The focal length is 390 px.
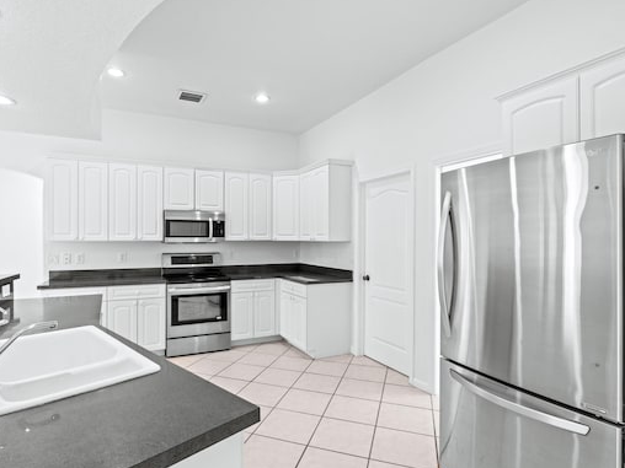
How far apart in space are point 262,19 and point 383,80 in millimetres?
1557

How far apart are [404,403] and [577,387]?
1854mm

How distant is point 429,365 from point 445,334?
141 centimetres

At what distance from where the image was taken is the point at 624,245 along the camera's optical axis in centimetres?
146

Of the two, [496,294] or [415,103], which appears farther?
[415,103]

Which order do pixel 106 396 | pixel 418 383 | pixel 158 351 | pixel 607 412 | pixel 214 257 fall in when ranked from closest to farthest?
pixel 106 396 < pixel 607 412 < pixel 418 383 < pixel 158 351 < pixel 214 257

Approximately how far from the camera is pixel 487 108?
2.90 meters

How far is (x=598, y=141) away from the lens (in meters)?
1.51

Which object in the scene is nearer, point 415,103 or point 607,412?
point 607,412

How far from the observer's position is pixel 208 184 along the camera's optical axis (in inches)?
187

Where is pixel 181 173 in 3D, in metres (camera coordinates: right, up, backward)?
(-1.59, 0.73, -4.58)

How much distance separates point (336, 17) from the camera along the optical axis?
2.77m

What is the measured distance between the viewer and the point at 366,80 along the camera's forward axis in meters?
3.89

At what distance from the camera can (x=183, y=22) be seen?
2759 mm

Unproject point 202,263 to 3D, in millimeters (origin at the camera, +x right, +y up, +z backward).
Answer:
(-1456, -388, -4993)

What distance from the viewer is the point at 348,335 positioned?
4.56 m

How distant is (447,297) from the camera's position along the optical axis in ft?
7.02

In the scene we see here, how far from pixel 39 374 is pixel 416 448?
7.22ft

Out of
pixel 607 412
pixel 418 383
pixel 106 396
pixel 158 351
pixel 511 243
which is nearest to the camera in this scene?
pixel 106 396

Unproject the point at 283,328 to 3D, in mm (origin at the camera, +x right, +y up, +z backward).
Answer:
(-373, -1192, -4838)

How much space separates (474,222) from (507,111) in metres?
0.72

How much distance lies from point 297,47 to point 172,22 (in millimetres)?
987

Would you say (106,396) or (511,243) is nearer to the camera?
(106,396)
